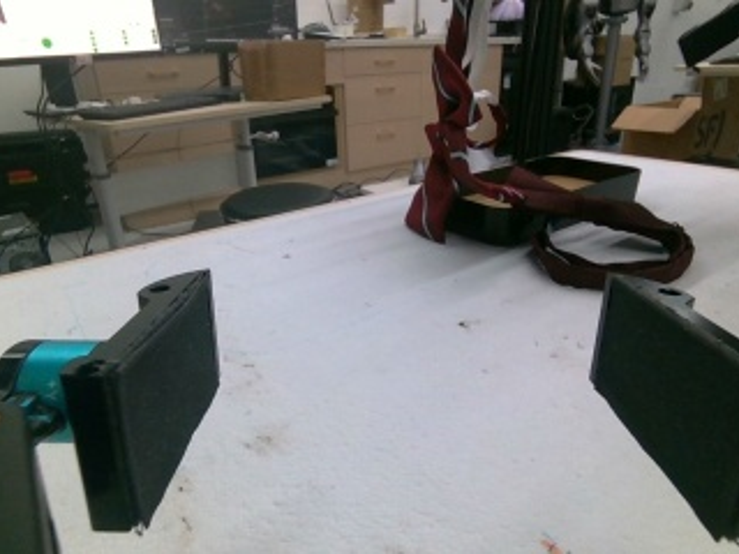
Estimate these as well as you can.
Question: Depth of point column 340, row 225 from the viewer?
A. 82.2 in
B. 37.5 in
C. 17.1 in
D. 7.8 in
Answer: C

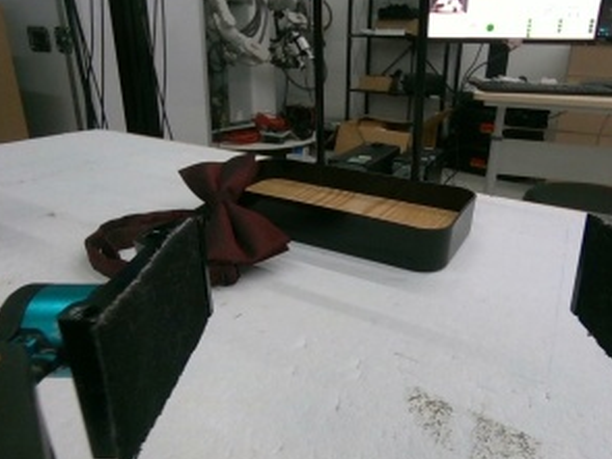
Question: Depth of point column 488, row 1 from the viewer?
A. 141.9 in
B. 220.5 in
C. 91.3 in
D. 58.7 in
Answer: D

